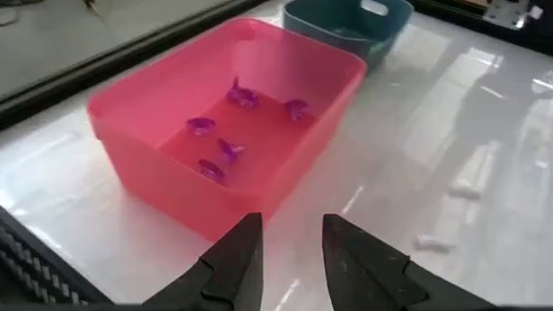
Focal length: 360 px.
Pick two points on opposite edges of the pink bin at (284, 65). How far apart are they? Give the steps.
Real size: about 20.5 cm
Edge pixels: (125, 187), (358, 58)
Size in the image = sqrt((358 - 125)^2 + (187 - 58)^2) = 266 px
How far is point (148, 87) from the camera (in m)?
0.259
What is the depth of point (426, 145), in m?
0.332
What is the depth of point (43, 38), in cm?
202.2
